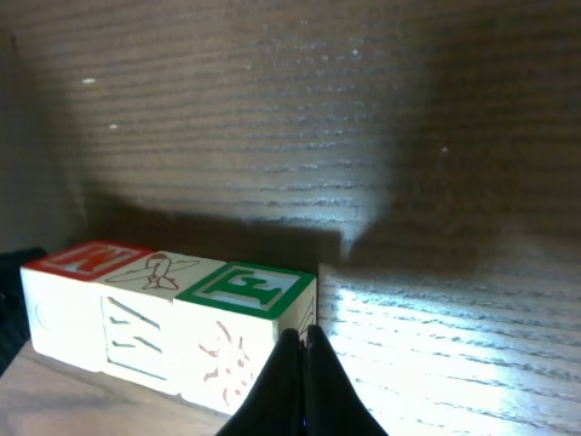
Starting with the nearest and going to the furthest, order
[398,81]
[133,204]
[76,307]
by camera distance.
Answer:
[398,81] → [76,307] → [133,204]

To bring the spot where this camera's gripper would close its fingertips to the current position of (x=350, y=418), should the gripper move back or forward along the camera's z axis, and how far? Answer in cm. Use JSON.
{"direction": "back", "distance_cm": 3.9}

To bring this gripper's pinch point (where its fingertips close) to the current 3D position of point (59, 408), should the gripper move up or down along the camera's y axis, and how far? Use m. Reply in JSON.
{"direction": "down", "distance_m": 0.055}

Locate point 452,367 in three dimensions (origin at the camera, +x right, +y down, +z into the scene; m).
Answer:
(0.044, 0.041, 0.107)

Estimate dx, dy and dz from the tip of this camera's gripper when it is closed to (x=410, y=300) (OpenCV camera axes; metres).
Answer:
(0.032, -0.012, 0.012)

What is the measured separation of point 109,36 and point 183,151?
44 millimetres

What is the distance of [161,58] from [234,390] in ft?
0.32

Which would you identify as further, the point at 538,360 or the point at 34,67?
the point at 34,67

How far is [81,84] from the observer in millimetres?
134

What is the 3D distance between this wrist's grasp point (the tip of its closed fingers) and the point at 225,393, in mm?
20

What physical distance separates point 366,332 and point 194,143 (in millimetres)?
77

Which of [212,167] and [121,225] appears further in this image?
[121,225]

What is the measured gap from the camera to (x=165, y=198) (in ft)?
0.43

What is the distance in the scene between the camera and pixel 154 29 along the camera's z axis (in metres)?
0.12

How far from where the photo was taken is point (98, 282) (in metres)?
0.11

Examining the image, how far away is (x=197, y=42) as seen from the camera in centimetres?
11.4

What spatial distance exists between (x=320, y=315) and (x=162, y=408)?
84mm

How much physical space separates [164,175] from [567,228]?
11.4cm

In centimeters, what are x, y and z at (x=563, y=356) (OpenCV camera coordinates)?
(6.7, 3.4, 9.5)

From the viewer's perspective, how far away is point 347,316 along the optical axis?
0.12 m

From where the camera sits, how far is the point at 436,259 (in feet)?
0.33

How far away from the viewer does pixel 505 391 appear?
10.2 centimetres

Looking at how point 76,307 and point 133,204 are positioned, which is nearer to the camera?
point 76,307

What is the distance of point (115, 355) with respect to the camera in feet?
0.37

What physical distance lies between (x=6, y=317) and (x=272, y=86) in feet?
0.38

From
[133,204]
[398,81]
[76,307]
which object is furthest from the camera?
[133,204]

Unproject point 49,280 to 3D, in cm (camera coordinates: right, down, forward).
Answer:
(-7.2, 1.9, 11.7)
